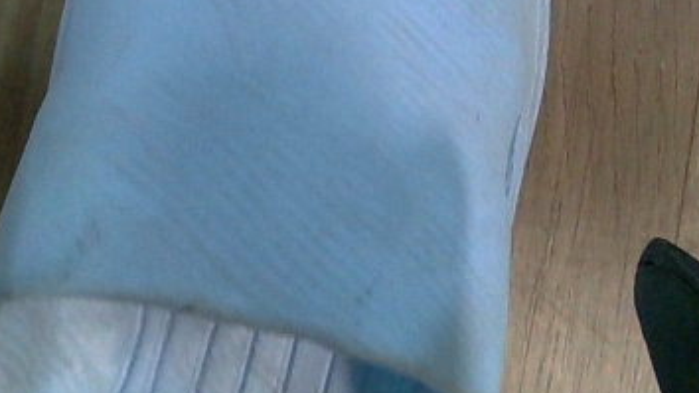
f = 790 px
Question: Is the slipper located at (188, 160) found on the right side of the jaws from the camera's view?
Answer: Nope

